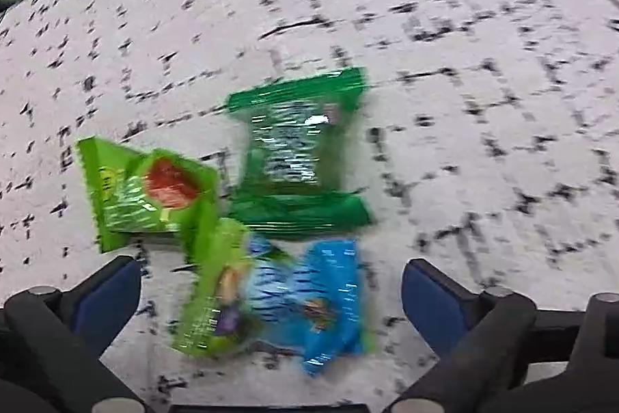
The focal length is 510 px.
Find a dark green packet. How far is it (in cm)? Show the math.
Pixel: (290, 189)
Opposite edges: (293, 80), (300, 236)
Apparent size = sqrt((300 - 293)**2 + (236 - 80)**2) = 156 px
Real size ~ 5.4 cm
Depth = focal length * real size / apparent size = 510 * 5.4 / 156 = 17.7 cm
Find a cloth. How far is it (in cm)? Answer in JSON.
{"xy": [548, 137], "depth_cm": 16.9}
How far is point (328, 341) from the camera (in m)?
0.145
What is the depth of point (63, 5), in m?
0.291
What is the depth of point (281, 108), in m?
0.174
